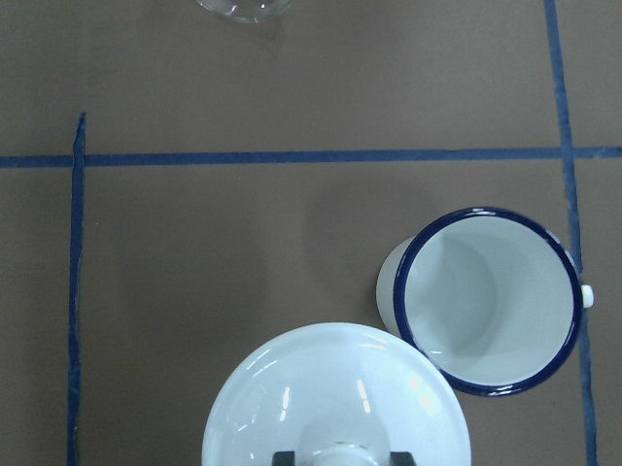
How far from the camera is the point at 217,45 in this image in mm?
373

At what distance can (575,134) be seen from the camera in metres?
0.376

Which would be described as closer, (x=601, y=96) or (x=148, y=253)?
(x=148, y=253)

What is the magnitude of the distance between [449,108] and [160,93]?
9.36 inches

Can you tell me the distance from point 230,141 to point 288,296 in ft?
0.440

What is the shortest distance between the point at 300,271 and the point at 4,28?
315 millimetres

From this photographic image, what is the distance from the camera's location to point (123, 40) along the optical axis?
1.216 ft

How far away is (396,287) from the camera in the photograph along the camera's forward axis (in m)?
0.255

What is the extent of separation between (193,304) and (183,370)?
51 mm

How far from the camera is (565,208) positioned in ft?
1.216

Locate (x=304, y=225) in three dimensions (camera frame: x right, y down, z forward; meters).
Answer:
(-0.005, -0.007, 0.363)

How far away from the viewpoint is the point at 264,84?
14.61 inches

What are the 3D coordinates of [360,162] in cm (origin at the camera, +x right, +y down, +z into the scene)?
(4.0, -5.9, 36.9)

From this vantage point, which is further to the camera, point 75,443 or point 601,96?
point 601,96

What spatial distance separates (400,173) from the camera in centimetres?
36.9

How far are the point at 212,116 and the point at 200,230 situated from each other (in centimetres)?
9.3

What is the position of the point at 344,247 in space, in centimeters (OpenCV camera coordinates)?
(2.7, 1.0, 36.2)

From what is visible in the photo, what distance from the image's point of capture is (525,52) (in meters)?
0.381

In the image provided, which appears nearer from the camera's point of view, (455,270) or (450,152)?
(455,270)

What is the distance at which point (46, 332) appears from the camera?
0.348m

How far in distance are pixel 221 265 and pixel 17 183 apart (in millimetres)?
175
